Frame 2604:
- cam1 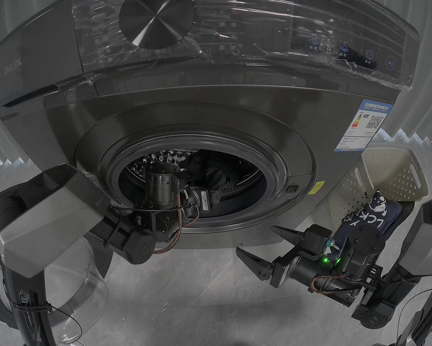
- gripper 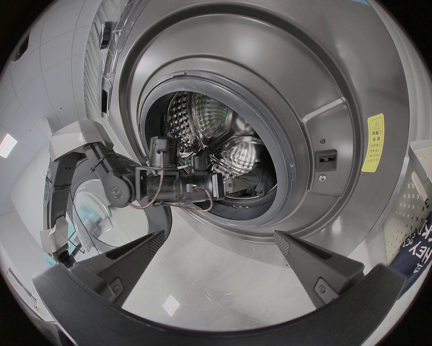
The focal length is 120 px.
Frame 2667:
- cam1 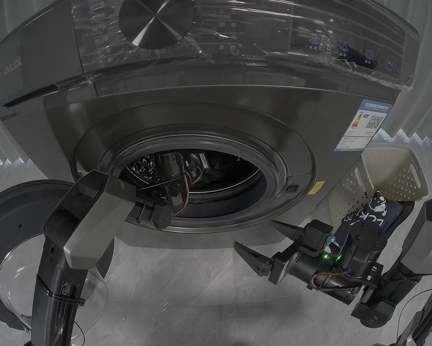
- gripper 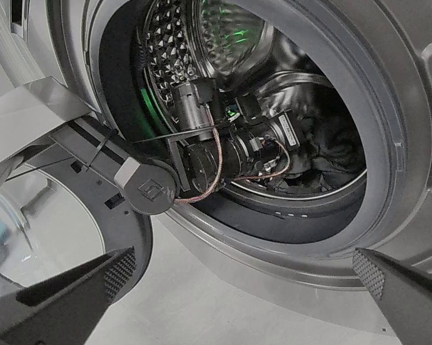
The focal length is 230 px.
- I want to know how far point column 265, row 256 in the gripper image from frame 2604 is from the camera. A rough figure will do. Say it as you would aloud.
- Thirty-two centimetres
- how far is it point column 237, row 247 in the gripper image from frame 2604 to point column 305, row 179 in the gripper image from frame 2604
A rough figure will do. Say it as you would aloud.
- Thirty-nine centimetres
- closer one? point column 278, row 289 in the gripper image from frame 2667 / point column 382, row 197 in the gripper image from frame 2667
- Point column 382, row 197 in the gripper image from frame 2667
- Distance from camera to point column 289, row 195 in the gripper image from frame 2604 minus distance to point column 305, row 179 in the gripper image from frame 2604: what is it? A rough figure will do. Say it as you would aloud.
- Two centimetres
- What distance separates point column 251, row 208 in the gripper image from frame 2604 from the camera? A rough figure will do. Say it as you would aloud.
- Twenty-eight centimetres
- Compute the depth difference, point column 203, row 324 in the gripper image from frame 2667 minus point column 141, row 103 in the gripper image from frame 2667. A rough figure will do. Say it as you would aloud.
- Twenty-seven centimetres
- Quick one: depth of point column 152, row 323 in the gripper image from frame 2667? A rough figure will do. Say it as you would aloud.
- Sixty-six centimetres
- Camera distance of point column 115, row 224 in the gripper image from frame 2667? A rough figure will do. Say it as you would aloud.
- Thirty-seven centimetres
